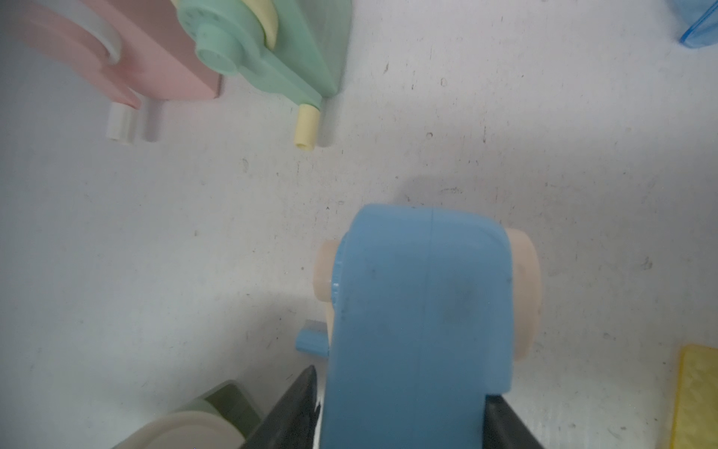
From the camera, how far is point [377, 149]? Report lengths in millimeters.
Around 148 millimeters.
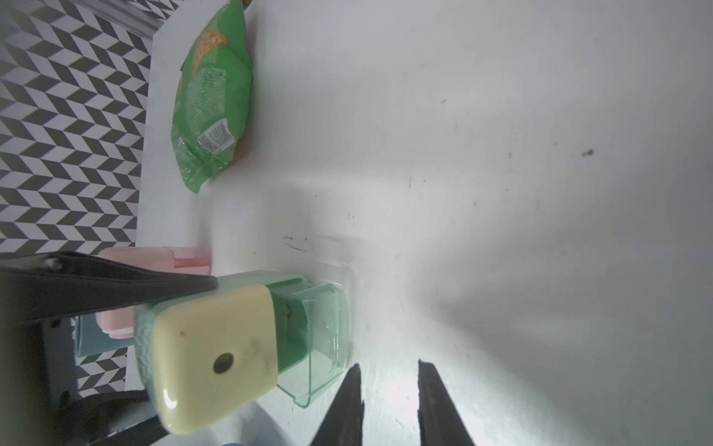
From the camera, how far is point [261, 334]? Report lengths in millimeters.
Around 133 millimeters.
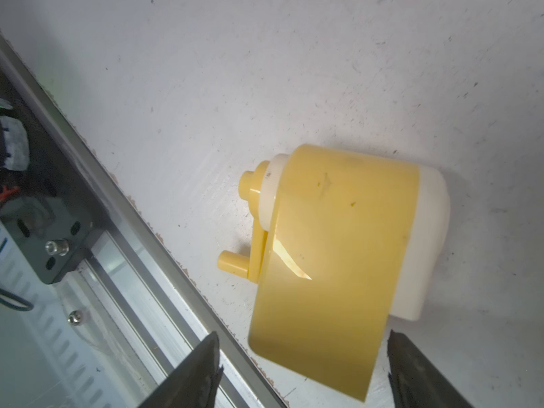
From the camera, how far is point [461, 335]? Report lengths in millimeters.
Around 107 millimeters.
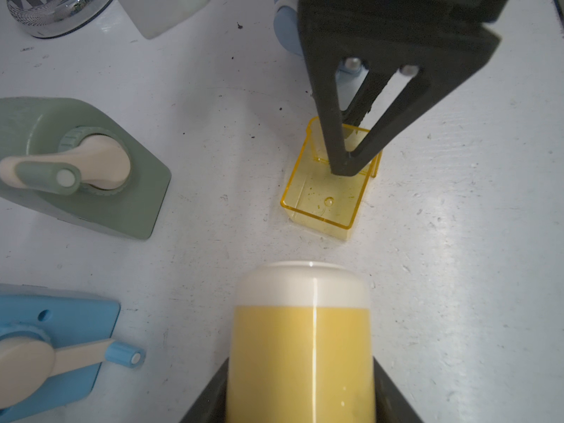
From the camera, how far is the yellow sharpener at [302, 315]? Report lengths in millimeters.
Around 66 millimeters.
